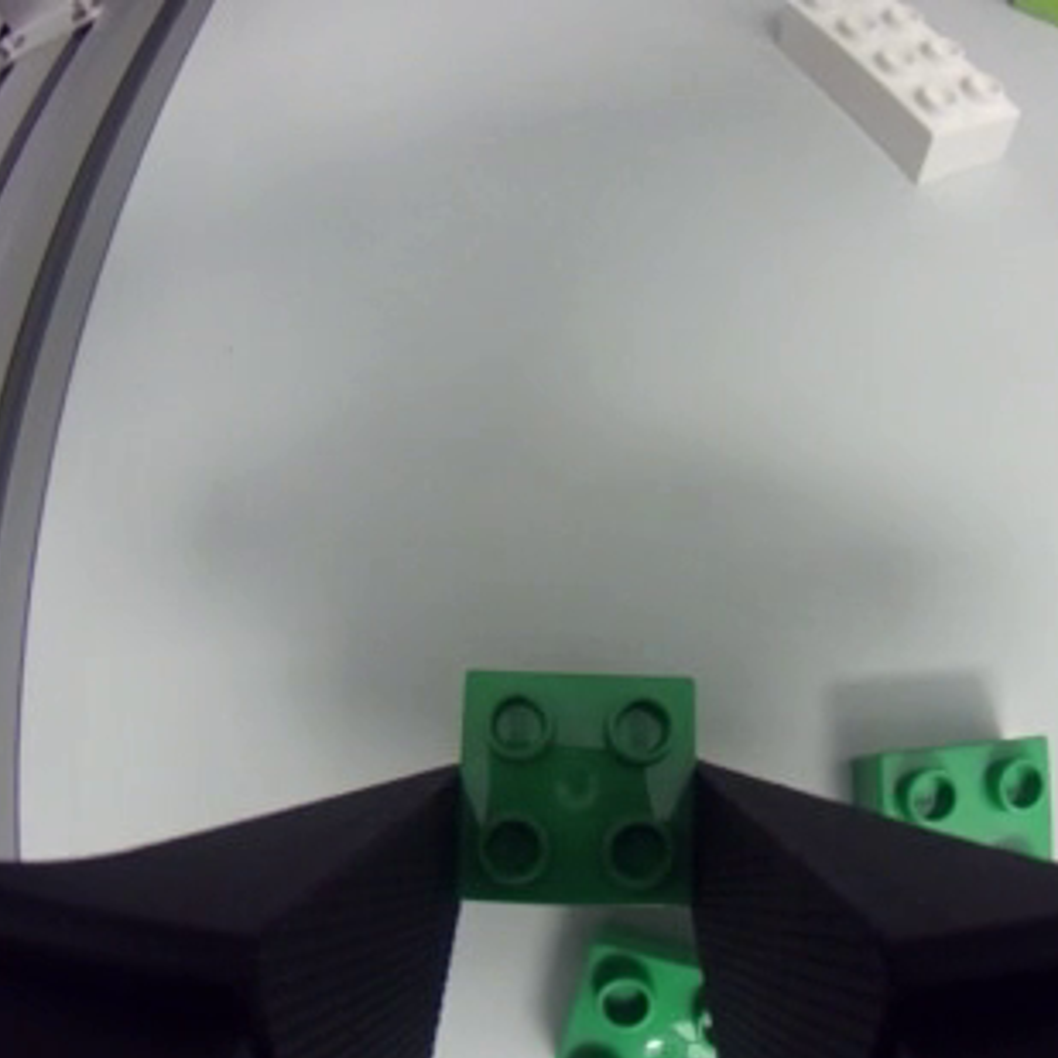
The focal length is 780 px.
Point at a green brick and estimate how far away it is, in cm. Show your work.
Position in the image: (576, 775)
Opposite edges: (573, 905), (580, 673)
Apparent span = √((580 − 573)² + (905 − 673)²) = 232 px
Physical span ≈ 3.3 cm
Depth = focal length × physical span / apparent span = 780 × 3.3 / 232 = 11.1 cm
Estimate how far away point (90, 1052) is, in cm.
3.2
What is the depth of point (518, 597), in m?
0.147
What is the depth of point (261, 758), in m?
0.145
